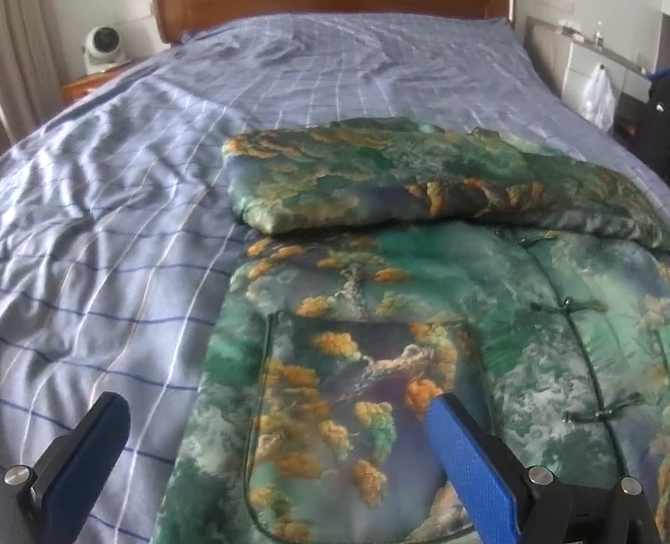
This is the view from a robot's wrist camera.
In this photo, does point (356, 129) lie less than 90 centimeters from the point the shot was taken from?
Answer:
yes
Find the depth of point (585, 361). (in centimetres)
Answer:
22.8 centimeters
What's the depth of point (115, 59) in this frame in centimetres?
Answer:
151.7 centimeters
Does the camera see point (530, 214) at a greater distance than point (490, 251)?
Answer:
yes
